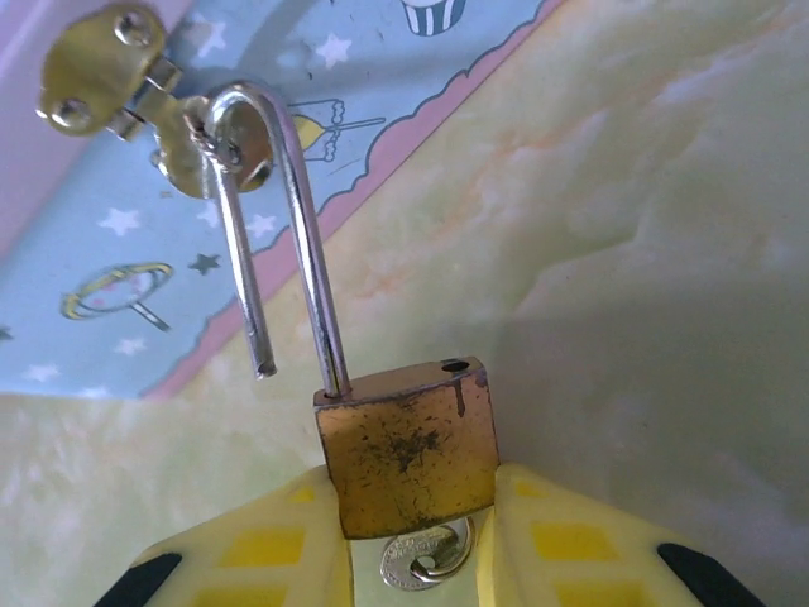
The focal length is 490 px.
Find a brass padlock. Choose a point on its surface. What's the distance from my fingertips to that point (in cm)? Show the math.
Where the fingertips would meet: at (417, 497), depth ≈ 9.3 cm
Brass padlock: at (408, 441), depth ≈ 8.1 cm
Ahead = object depth - fingertip depth = 8.1 - 9.3 = -1.2 cm
Right of the fingertips ≈ -0.2 cm
Down from the fingertips ≈ -1.4 cm
Straight-line distance = √(ahead² + right² + down²) = √((-1.2)² + (-0.2)² + (-1.4)²) = 1.9 cm
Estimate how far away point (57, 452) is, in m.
0.169
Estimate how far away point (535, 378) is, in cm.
9.6
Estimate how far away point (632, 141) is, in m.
0.097
